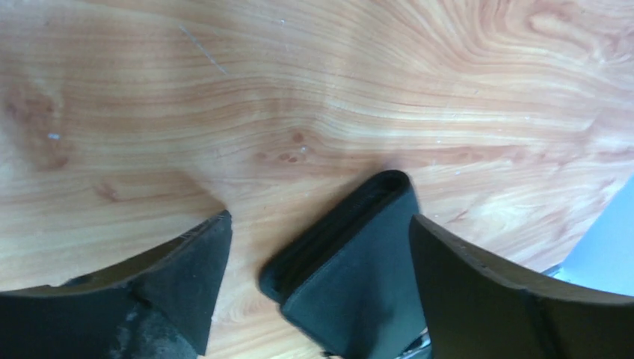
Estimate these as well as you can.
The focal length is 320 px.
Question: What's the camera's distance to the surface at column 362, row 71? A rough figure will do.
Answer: I'd say 6 inches.

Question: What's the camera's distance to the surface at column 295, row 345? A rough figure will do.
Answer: I'd say 10 inches.

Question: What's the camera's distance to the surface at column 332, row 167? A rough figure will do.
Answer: I'd say 7 inches.

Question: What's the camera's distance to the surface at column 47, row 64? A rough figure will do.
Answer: I'd say 4 inches.

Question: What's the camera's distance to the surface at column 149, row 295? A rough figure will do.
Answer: I'd say 3 inches.

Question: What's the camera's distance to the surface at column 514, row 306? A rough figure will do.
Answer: I'd say 3 inches.

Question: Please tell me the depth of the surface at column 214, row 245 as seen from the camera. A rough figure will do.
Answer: Depth: 5 inches.

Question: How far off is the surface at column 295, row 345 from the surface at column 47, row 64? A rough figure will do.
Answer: Somewhere around 9 inches.

